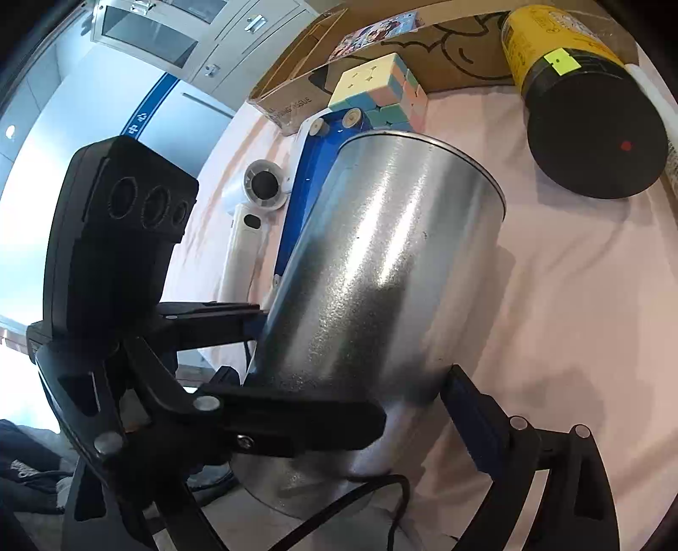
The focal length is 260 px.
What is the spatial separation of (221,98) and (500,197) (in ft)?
5.559

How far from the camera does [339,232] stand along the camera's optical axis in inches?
3.43

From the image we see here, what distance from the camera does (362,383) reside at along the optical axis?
8.0 cm

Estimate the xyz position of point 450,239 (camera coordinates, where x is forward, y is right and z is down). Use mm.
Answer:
(82, 37, -17)

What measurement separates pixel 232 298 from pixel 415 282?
0.757 ft

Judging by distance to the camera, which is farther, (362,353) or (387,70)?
(387,70)

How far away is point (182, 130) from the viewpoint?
1.262 m

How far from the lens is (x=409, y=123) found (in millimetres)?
172

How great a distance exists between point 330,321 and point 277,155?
1.132 feet

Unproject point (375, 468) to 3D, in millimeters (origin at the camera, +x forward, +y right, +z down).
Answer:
(84, 14, 69)

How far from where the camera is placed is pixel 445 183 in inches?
3.18

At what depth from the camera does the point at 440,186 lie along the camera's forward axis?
8.1 centimetres

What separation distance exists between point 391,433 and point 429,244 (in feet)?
0.223

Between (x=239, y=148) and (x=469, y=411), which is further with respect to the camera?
(x=239, y=148)

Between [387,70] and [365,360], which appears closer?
[365,360]

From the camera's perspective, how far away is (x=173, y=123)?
1.187 meters

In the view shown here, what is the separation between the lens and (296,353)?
0.281 ft

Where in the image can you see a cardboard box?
[458, 55]
